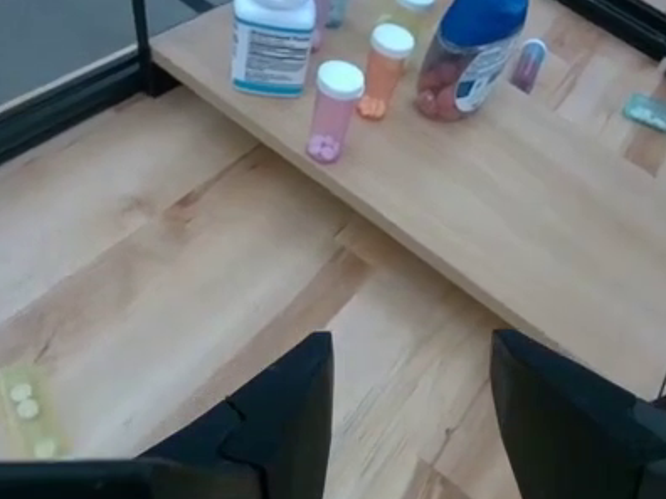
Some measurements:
The blue-capped bottle near 470,47 — how much sideways and how much up or down to line up, in inches?
2.3 inches right, 2.6 inches up
Would moving the gripper 4.5 inches in its pointing direction leave it still before the blue-capped bottle near 470,47? Reply YES or NO.
YES
